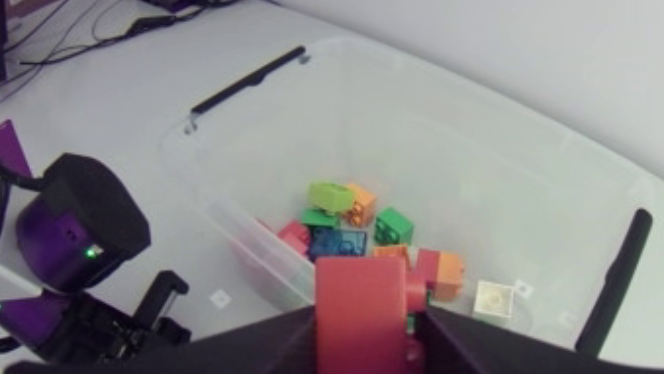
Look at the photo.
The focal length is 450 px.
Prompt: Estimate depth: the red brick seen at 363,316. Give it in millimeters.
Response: 89 millimeters

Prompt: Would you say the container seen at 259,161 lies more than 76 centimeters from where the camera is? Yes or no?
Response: no

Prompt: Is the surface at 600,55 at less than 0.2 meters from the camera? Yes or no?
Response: no

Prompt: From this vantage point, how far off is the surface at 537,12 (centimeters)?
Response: 49.2 centimeters

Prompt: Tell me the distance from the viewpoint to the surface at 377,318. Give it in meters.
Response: 0.089 meters

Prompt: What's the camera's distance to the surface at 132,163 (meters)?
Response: 0.548 meters

